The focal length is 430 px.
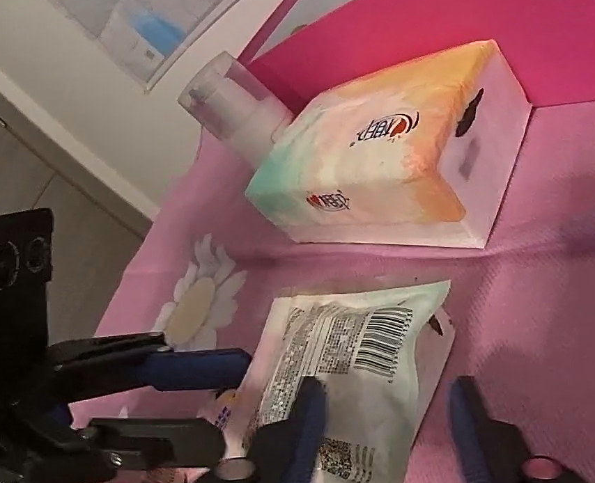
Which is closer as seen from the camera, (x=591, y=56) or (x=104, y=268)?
(x=591, y=56)

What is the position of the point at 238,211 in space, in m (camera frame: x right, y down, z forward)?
(-0.051, -0.026, 0.369)

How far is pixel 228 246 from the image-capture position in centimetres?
32.4

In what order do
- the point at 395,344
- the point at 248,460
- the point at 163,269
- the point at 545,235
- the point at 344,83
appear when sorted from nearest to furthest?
the point at 248,460 → the point at 395,344 → the point at 545,235 → the point at 344,83 → the point at 163,269

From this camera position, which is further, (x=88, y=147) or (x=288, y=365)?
(x=88, y=147)

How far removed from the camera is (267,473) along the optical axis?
0.251 ft

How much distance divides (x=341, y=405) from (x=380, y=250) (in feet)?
0.329

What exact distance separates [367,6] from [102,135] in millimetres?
1247

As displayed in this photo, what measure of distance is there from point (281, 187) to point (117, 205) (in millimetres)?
1445

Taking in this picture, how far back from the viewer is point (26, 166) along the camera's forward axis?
129.8cm

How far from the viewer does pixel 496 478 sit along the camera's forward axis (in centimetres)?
6.6

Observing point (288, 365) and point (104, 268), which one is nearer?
point (288, 365)

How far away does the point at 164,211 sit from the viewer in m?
0.588

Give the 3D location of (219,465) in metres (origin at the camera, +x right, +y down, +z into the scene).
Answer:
(-0.018, 0.045, 0.079)

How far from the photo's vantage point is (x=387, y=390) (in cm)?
11.3

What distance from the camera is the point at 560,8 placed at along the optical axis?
130 millimetres

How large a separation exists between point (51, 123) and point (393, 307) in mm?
1588

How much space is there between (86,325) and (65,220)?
37.3 cm

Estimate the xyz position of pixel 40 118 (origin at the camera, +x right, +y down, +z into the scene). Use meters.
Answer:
(-0.949, -0.449, 1.306)

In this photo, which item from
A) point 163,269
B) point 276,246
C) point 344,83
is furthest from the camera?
point 163,269

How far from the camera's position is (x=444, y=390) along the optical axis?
5.40 inches

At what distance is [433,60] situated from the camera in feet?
0.578

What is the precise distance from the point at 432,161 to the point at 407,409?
8.2cm
